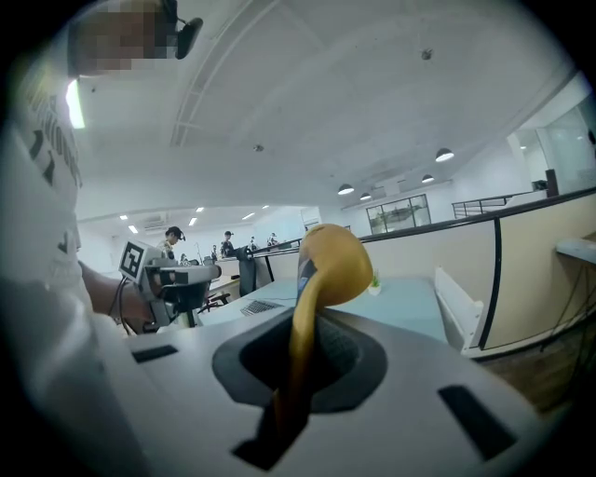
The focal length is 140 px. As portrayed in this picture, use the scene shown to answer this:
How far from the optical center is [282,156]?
359.3 cm

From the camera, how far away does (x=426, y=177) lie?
441.5 cm

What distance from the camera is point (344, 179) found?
215.89 inches

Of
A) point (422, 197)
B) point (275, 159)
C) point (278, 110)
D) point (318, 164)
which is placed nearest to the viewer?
point (278, 110)

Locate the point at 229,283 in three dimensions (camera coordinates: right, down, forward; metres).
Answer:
(-0.941, 0.608, 1.593)

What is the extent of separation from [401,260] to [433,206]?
697.4 centimetres

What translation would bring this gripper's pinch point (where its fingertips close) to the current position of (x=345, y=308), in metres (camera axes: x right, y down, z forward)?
(0.197, 0.287, 0.486)

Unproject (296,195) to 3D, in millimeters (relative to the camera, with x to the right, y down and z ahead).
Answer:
(-251, -1367, 4612)

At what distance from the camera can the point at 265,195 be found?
3745 millimetres

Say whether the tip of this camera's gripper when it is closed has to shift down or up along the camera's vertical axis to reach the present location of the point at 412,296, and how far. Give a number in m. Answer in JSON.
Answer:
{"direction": "down", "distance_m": 0.224}

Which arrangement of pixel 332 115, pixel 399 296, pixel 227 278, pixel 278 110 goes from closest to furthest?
pixel 399 296
pixel 227 278
pixel 278 110
pixel 332 115

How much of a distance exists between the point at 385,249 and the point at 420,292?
32.5 centimetres

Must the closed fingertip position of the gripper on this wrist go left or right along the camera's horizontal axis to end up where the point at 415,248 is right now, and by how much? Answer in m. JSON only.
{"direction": "right", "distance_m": 0.643}

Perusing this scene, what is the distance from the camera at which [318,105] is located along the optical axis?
2219 mm

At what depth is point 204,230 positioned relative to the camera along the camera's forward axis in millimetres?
5957

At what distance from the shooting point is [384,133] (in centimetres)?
313.1

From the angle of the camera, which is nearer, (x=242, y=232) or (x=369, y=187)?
(x=369, y=187)

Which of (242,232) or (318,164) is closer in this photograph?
(318,164)

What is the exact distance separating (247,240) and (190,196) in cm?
480.7

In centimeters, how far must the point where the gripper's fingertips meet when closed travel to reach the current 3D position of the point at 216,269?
19.3

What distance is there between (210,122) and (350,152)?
3.811 meters

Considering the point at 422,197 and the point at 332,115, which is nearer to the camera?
the point at 332,115

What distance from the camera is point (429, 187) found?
4.969 m

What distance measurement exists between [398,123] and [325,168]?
8.629 feet

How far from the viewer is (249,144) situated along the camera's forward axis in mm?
2884

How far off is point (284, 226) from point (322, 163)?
3.602m

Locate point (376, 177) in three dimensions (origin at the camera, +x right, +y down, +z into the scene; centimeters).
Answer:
(326.5, -261.6, 562.3)
